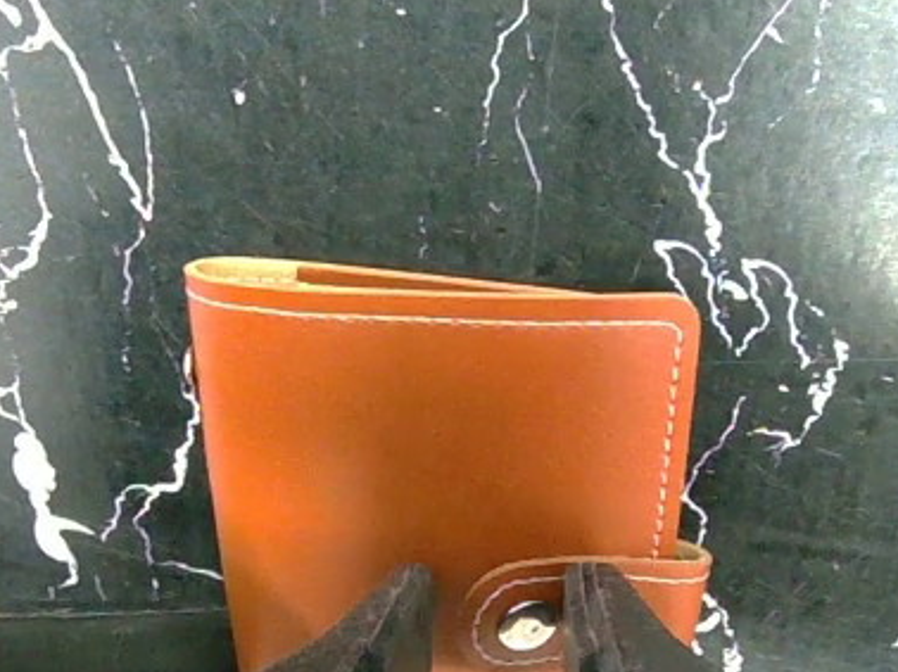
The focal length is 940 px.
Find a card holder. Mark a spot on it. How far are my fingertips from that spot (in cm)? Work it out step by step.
Where the fingertips would meet: at (497, 582), depth ≈ 14.9 cm
Card holder: at (476, 430), depth ≈ 13.9 cm
Forward = object depth - fingertip depth = 13.9 - 14.9 = -1.0 cm
Right of the fingertips ≈ -0.3 cm
Down from the fingertips ≈ -2.4 cm
Distance = √(forward² + right² + down²) = √((-1.0)² + (-0.3)² + (-2.4)²) = 2.6 cm
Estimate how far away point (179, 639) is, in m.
0.172
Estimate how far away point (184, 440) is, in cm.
17.0
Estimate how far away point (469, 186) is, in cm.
13.9
